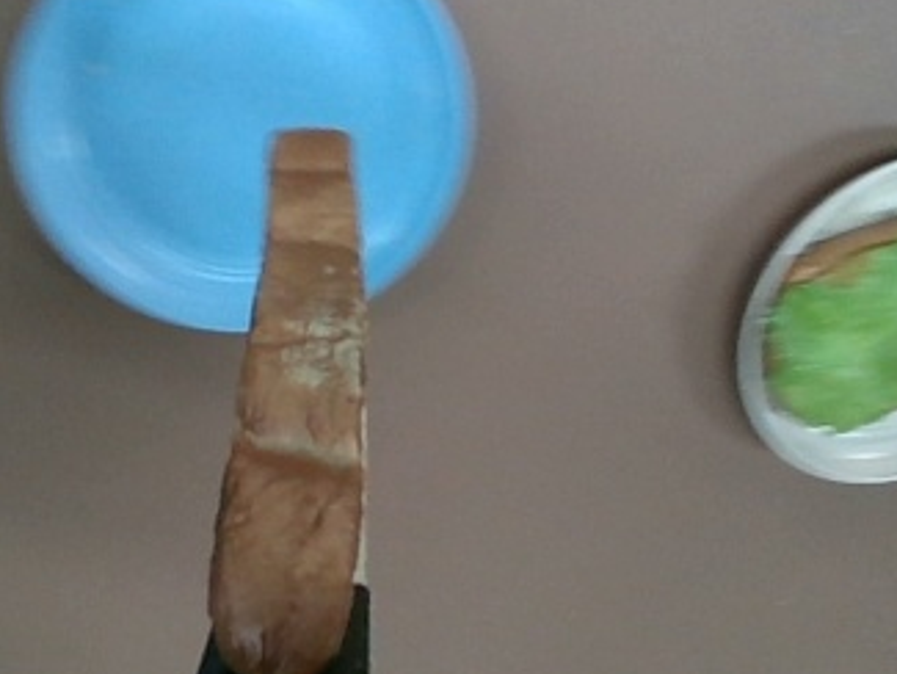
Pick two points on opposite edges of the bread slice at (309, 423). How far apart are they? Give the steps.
Actual span ≈ 1.8 cm
Edges: (238, 415), (361, 430)
Span in pixels = √((361 − 238)² + (430 − 415)²) = 124 px
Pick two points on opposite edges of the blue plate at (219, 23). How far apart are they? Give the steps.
Actual span ≈ 20.6 cm
Edges: (14, 171), (460, 46)
Span in pixels = √((460 − 14)² + (171 − 46)²) = 463 px
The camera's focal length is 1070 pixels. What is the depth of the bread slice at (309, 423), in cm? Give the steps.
Depth = focal length × actual span ÷ span in pixels = 1070 × 1.8 ÷ 124 = 15.5 cm
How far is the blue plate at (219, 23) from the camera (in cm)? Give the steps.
Depth = focal length × actual span ÷ span in pixels = 1070 × 20.6 ÷ 463 = 47.6 cm
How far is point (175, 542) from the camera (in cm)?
58.6
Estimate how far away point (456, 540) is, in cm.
61.7
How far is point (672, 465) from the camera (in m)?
0.62
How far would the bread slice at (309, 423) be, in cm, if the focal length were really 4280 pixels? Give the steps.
Depth = focal length × actual span ÷ span in pixels = 4280 × 1.8 ÷ 124 = 62.1 cm
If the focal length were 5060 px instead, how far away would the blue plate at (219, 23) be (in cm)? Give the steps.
Depth = focal length × actual span ÷ span in pixels = 5060 × 20.6 ÷ 463 = 225.1 cm
